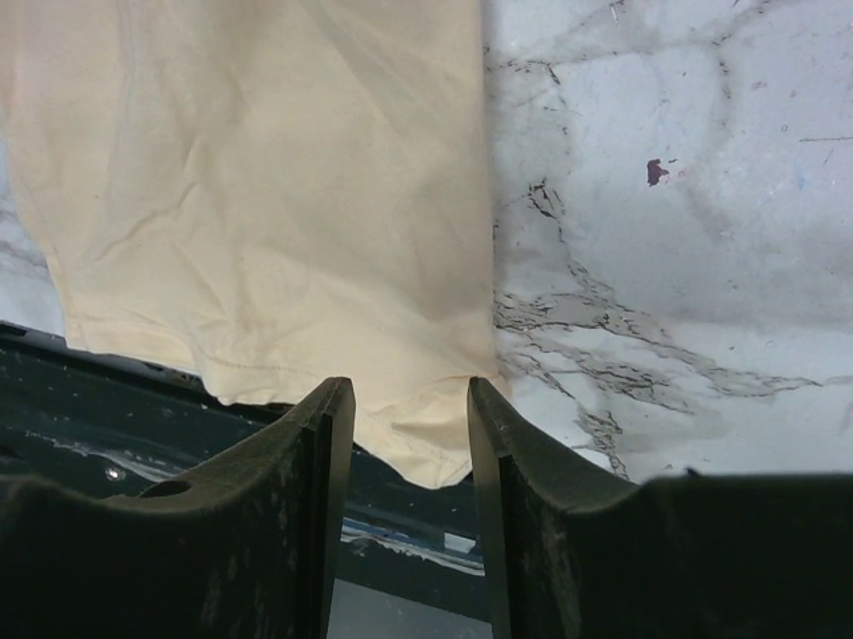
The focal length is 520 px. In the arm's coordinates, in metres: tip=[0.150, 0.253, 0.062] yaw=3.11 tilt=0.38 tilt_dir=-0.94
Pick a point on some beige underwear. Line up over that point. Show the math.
Beige underwear: pixel (249, 179)
Where the gripper would land: (440, 319)
Error right in the picture ≈ -0.067 m
Error up in the picture ≈ 0.044 m
Picture right, in the arm's axes = (cos(yaw), sin(yaw)) = (cos(3.11), sin(3.11)) = (-1.000, 0.032)
Picture up, in the arm's axes = (-sin(yaw), cos(yaw)) = (-0.032, -1.000)
Move = error right · picture right + error up · picture up = -0.067 · (-1.000, 0.032) + 0.044 · (-0.032, -1.000) = (0.066, -0.046) m
New position = tip + move = (0.150, 0.253) + (0.066, -0.046) = (0.216, 0.207) m
Length of the move = √(0.066² + (-0.046)²) = 0.080 m
Lined up to begin with (within 0.02 m)? 0.080 ≥ 0.02, so no
